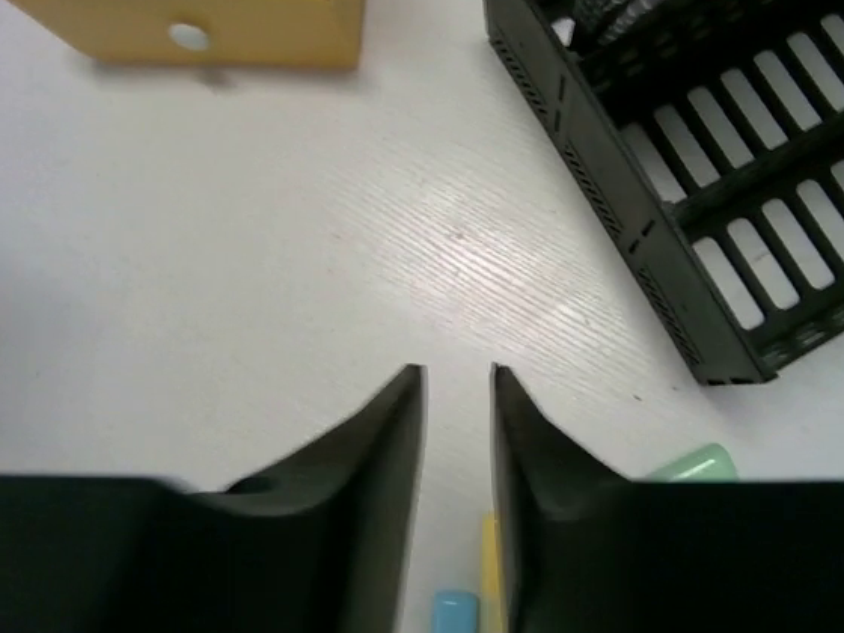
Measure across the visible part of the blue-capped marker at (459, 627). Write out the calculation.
True size ≈ 2.3 cm
Opposite edges: (433, 626), (477, 629)
Size in the image = √((477 − 433)² + (629 − 626)²) = 44 px
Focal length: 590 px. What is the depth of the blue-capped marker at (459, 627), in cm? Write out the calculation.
Distance = focal length × true size ÷ size in the image = 590 × 2.3 ÷ 44 = 30.8 cm
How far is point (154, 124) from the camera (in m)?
0.38
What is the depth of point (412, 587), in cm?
32.9
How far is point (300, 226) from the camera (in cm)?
36.4
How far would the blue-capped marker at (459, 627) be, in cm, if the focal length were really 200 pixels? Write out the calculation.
Distance = focal length × true size ÷ size in the image = 200 × 2.3 ÷ 44 = 10.5 cm
